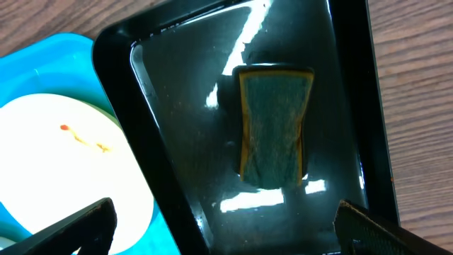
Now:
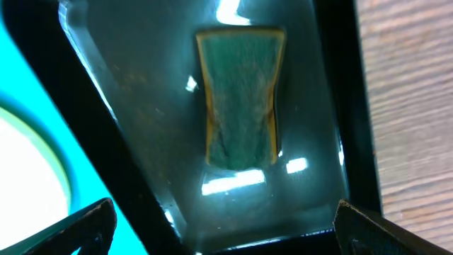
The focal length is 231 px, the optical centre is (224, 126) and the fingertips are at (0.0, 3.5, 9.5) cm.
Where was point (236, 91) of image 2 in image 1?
[270, 121]
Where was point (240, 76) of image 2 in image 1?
[275, 109]
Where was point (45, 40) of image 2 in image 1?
[116, 73]
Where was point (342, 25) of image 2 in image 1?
[362, 71]
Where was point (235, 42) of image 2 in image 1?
[272, 82]
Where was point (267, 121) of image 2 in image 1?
[296, 147]
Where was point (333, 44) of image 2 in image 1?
[355, 84]
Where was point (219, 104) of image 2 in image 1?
[255, 131]
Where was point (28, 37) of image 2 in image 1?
[105, 71]
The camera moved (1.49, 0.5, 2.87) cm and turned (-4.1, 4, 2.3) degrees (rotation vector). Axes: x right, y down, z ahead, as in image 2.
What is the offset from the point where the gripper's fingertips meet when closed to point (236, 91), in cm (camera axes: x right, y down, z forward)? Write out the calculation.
Match in image 1: (270, 121)
Lens distortion: small
Without the rotation = (270, 121) rotated by (4.1, -4, -2.3) degrees = (253, 103)
Shift in x = 253 − 236 = 17 px
Pixels from centre = 253 − 224 = 29 px
Depth = (focal length × move right − pixels from centre × move ahead) / shift = (231 × 1.49 − 29 × 2.87) / 17 = (344.19 − 83.23) / 17 = 260.96 / 17 = 15.4 cm
Right of the camera = (x − centre x) × depth / focal length = (236 − 224) × 15.4 / 231 = 0.8 cm
Down from the camera = (y − centre y) × depth / focal length = (91 − 126) × 15.4 / 231 = -2.3 cm
Offset = (right, down, depth) − fingertips = (0.8, -2.3, 15.4) − (0.0, 3.5, 9.5) = (0.8, -5.8, 5.9) cm
Between the fingers? no
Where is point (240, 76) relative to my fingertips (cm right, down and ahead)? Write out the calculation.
Match in image 1: (275, 109)
Lens distortion: small
Without the rotation = (275, 109) rotated by (4.1, -4, -2.3) degrees = (258, 91)
Shift in x = 258 − 240 = 18 px
Pixels from centre = 258 − 224 = 34 px
Depth = (focal length × move right − pixels from centre × move ahead) / shift = (231 × 1.49 − 34 × 2.87) / 18 = (344.19 − 97.58) / 18 = 246.61 / 18 = 13.7 cm
Right of the camera = (x − centre x) × depth / focal length = (240 − 224) × 13.7 / 231 = 0.9 cm
Down from the camera = (y − centre y) × depth / focal length = (76 − 126) × 13.7 / 231 = -3.0 cm
Offset = (right, down, depth) − fingertips = (0.9, -3.0, 13.7) − (0.0, 3.5, 9.5) = (0.9, -6.5, 4.2) cm
Between the fingers? no
